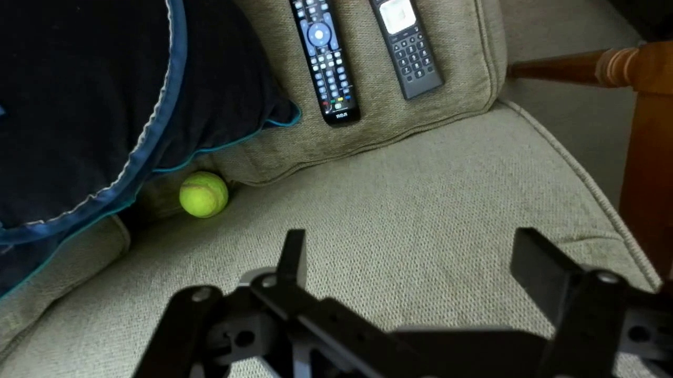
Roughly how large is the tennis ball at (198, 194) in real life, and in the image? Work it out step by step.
True size ≈ 6.3 cm
Edges: (179, 194), (227, 194)
Size in the image = 227 - 179 = 48 px
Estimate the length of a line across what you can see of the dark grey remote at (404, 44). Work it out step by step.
True size ≈ 4.5 cm
Edges: (388, 50), (426, 36)
Size in the image = √((426 - 388)² + (50 - 36)²) = 40 px
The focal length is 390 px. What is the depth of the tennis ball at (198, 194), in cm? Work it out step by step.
Distance = focal length × true size / size in the image = 390 × 6.3 / 48 = 51.2 cm
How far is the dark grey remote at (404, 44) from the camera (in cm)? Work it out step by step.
Distance = focal length × true size / size in the image = 390 × 4.5 / 40 = 43.9 cm
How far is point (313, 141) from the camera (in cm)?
52.9
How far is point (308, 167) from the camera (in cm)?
56.9
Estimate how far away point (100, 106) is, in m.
0.296
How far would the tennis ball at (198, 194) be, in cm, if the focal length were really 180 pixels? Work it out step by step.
Distance = focal length × true size / size in the image = 180 × 6.3 / 48 = 23.6 cm
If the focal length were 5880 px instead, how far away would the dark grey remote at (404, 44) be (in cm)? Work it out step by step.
Distance = focal length × true size / size in the image = 5880 × 4.5 / 40 = 661.5 cm
